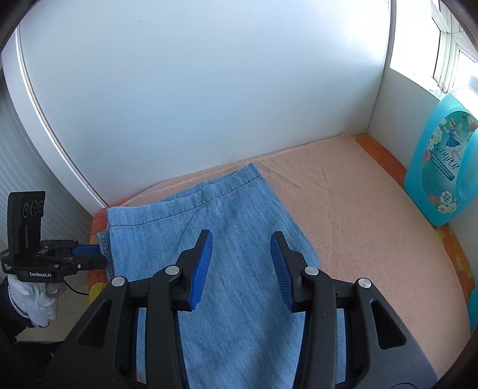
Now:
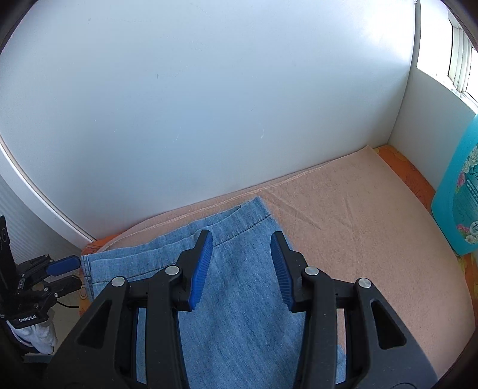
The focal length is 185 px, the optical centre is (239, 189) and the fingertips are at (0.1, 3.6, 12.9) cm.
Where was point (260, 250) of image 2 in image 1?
[254, 198]
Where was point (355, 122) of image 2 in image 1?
[331, 111]
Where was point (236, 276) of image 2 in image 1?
[235, 217]
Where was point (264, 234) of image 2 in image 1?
[257, 188]
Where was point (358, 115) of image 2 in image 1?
[334, 106]
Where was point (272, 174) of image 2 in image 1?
[262, 149]
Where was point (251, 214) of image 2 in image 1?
[246, 175]
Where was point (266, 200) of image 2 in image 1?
[258, 167]
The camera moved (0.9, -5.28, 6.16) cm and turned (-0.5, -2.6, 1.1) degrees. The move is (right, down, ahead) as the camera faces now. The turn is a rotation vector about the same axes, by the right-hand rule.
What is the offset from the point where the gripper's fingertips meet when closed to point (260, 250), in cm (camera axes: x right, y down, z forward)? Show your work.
Match in image 1: (254, 198)
Lens distortion: small
Without the rotation = (254, 198) rotated by (0.5, 2.6, -1.1) degrees = (263, 196)
Disparity in y = 196 - 250 = -54 px
Pixels from centre = 196 - 189 = 7 px
Depth = (focal length × move down - pixels from centre × move ahead) / disparity = (185 × (-5.28) - 7 × 6.16) / (-54) = (-976.8 - 43.12) / (-54) = -1019.92 / (-54) = 18.9 cm
Right of the camera ≈ 2.3 cm
Down from the camera ≈ 6.4 cm
From the fingertips = (right, down, depth) - fingertips = (2.3, 6.4, 18.9) - (0.1, 3.6, 12.9) = (2.2, 2.8, 6.0) cm
Between the fingers? no
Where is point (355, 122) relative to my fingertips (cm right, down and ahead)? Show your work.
Match in image 1: (331, 111)
Lens distortion: too large to triangulate
Estimated depth ≈ 22.7 cm
Right of the camera ≈ 17.7 cm
Down from the camera ≈ -10.3 cm
From the fingertips = (right, down, depth) - fingertips = (17.7, -10.3, 22.7) - (0.1, 3.6, 12.9) = (17.6, -13.9, 9.8) cm
Between the fingers? no
